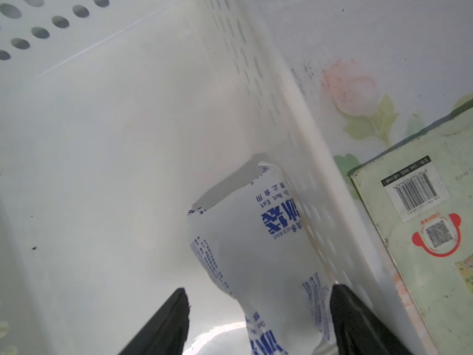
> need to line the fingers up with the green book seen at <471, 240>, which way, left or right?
right
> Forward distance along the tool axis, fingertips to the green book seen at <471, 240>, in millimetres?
45
